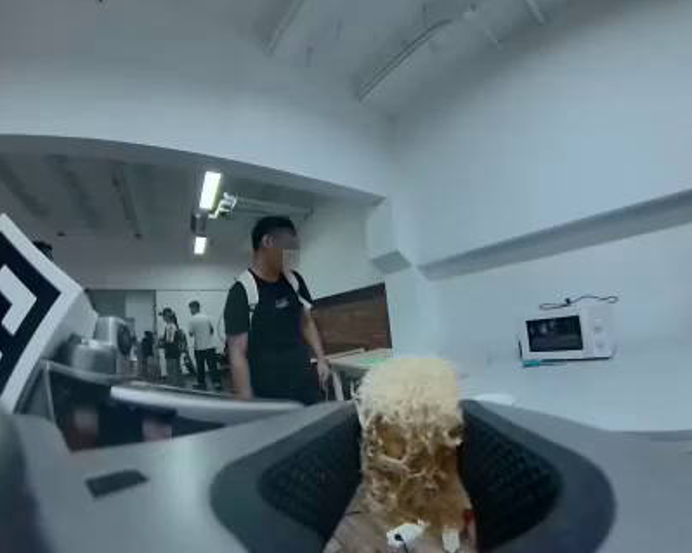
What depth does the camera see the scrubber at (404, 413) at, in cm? 8.8 cm or so.
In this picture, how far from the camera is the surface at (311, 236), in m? Around 4.091 m.
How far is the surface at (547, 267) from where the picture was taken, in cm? About 133.9 cm from the camera.
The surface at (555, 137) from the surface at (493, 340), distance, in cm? My estimate is 145.0 cm.
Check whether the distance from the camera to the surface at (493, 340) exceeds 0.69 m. yes
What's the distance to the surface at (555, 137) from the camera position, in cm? About 113.8 cm from the camera.
